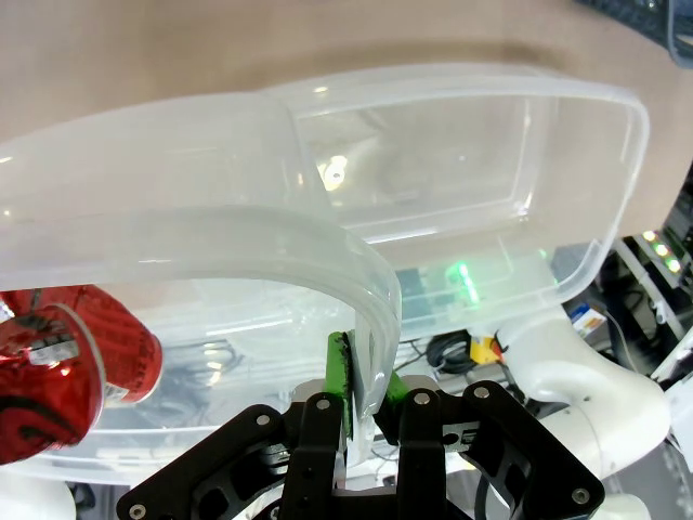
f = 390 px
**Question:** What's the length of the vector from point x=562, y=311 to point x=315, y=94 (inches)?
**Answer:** Around 17.0in, point to point.

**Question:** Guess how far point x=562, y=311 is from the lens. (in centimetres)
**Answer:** 48.5cm or so.

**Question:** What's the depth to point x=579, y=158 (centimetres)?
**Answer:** It's about 33.7cm away.

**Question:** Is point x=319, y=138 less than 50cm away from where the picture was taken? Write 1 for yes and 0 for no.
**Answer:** 1

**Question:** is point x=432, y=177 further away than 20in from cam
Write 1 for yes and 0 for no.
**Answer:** 0

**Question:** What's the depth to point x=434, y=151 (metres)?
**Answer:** Around 0.313m.

